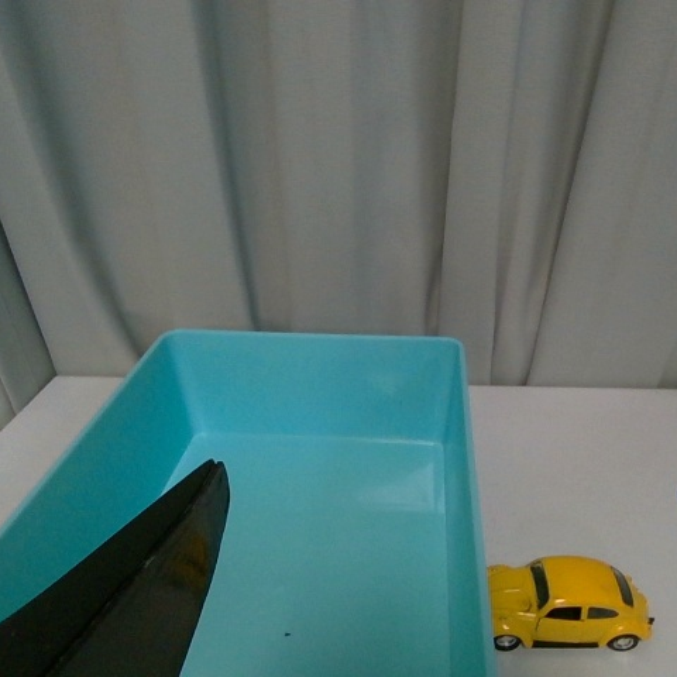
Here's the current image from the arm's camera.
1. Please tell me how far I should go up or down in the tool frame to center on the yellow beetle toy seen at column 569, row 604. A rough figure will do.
down: 22 cm
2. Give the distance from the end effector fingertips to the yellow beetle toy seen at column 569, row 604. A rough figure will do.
27 cm
